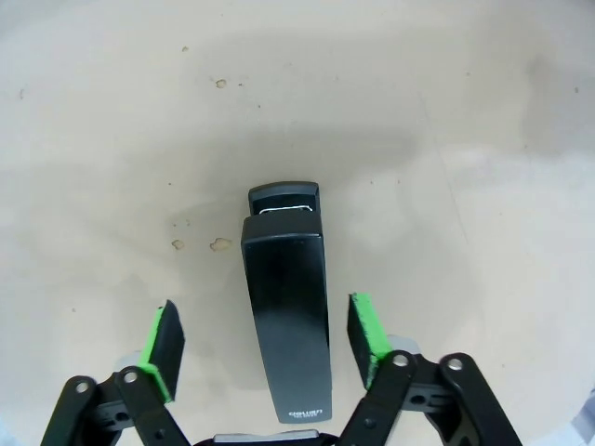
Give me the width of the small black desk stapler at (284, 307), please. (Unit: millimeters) 26
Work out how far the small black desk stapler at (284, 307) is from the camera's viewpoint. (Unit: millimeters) 117
